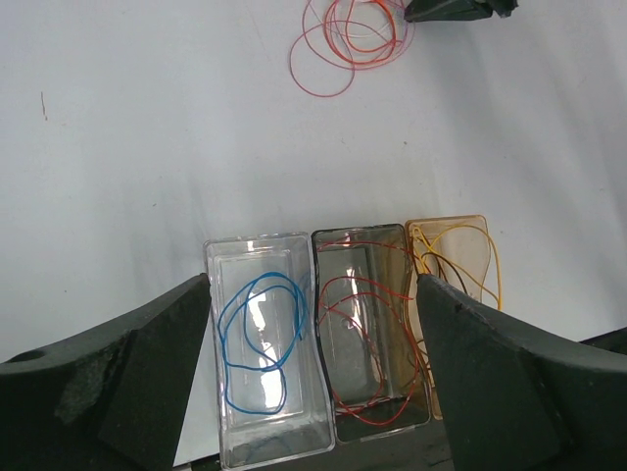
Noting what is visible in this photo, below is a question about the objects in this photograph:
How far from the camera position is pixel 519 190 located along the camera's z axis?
431 millimetres

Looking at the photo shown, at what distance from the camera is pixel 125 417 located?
0.278 ft

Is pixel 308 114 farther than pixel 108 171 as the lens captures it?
Yes

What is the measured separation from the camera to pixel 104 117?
334 mm

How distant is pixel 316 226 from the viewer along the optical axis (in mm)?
366

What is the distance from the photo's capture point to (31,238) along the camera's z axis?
1.004 ft

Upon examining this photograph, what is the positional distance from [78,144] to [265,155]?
16.1 cm

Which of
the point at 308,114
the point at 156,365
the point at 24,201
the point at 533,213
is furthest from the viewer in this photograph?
the point at 533,213

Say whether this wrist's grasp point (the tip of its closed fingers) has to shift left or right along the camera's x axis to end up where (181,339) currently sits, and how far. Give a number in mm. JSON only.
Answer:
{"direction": "left", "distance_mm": 40}

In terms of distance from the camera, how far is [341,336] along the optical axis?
13.91 inches

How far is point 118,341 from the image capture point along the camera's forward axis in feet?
0.275

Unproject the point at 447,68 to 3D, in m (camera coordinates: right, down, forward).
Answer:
(0.148, -0.194, 0.433)

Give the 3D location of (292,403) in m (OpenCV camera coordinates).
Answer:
(-0.021, 0.144, 0.333)

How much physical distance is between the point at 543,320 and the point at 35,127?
524 mm

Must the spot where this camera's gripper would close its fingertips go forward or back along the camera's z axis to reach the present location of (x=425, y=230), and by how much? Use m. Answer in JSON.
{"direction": "forward", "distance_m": 0.187}

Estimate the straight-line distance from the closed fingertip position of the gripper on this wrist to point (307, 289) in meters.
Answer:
0.200

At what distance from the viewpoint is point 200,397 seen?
318 mm

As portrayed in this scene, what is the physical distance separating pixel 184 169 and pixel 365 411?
0.269 m

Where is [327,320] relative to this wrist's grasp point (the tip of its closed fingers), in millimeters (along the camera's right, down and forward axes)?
(12, 58, 203)

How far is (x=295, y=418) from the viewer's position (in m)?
0.332

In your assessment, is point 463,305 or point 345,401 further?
point 345,401

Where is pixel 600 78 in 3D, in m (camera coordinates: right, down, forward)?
(0.367, -0.208, 0.491)

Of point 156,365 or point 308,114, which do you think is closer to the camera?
point 156,365

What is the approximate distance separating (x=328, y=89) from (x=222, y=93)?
0.107 m

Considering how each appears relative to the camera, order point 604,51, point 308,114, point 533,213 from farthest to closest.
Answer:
point 604,51
point 533,213
point 308,114

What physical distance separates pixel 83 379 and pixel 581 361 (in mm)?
90

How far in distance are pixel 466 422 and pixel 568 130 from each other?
48.4 centimetres
